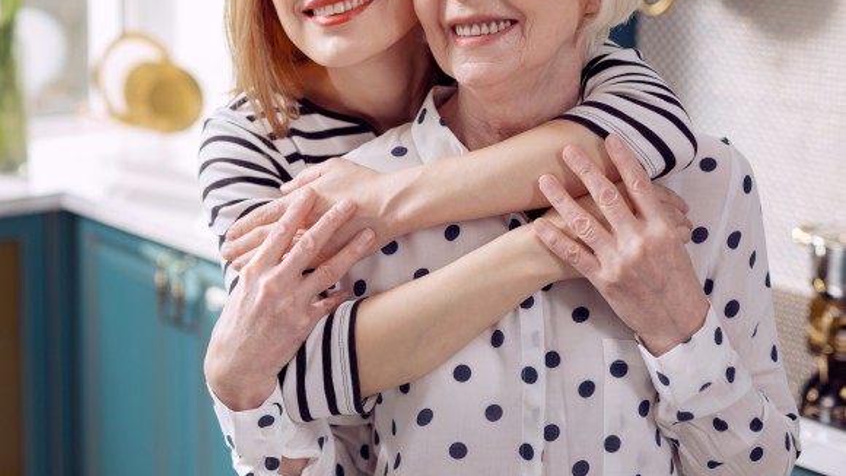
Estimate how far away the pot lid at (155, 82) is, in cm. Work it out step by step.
Edge pixels: (94, 84), (199, 84)
Physical size ≈ 23.9 cm
Size in pixels = 199 - 94 = 105 px
Focal length ≈ 1230 px
Distance from the camera = focal length * physical size / size in pixels = 1230 * 23.9 / 105 = 280.0 cm
